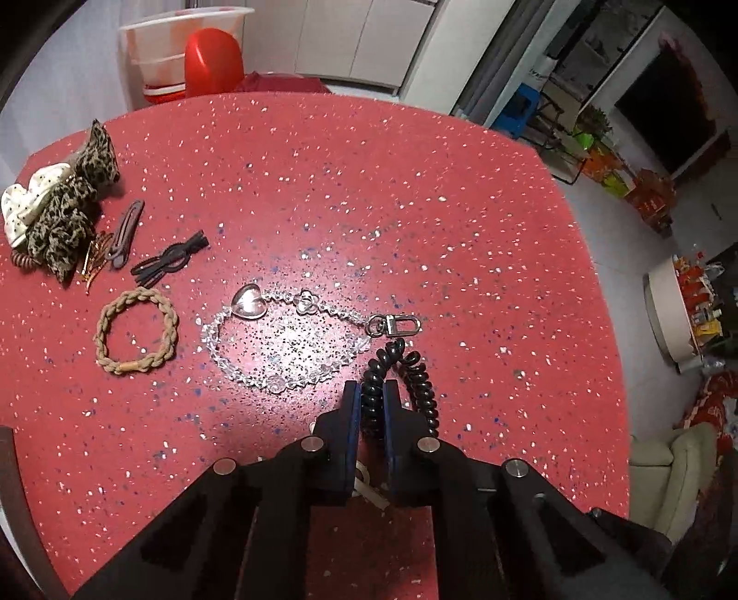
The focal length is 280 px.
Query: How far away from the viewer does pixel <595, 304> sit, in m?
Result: I'd estimate 0.224m.
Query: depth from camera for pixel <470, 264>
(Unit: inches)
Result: Maybe 7.5in.
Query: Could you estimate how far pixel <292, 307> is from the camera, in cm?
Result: I'd say 14.7cm.
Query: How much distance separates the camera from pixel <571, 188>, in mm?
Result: The camera is 1443mm from pixel <571, 188>.
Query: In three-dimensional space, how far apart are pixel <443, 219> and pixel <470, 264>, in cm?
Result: roughly 4.0cm
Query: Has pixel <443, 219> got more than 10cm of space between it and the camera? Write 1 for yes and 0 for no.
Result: 1
